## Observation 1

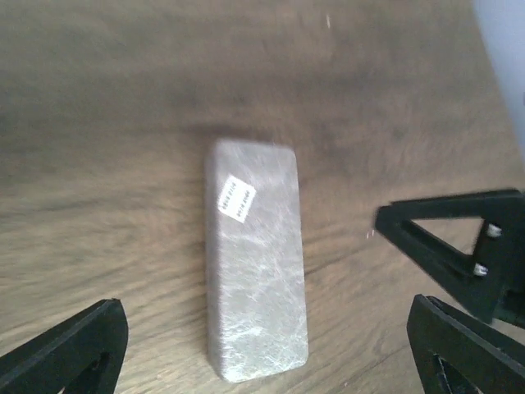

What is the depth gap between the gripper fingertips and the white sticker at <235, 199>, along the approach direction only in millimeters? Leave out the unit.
128
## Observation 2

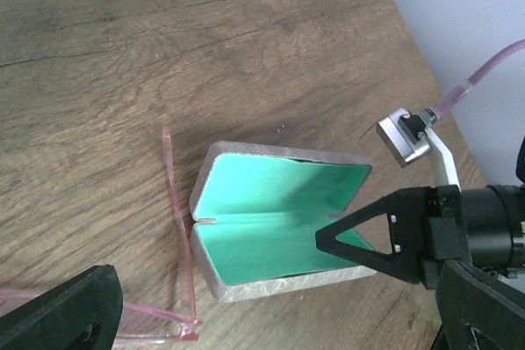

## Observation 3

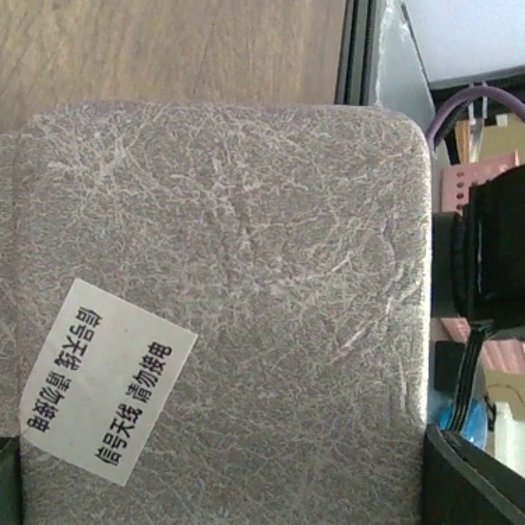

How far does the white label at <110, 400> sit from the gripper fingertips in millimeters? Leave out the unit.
25
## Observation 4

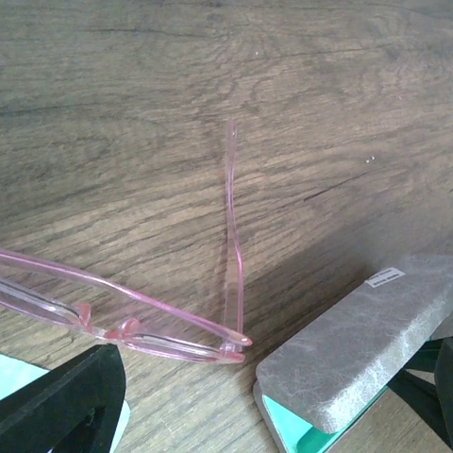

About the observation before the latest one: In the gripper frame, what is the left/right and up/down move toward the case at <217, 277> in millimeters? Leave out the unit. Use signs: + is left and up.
1, 35
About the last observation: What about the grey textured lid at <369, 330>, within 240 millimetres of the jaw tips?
yes
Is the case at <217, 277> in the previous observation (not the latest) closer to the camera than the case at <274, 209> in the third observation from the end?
yes
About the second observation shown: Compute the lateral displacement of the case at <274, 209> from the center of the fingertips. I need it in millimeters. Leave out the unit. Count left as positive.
4
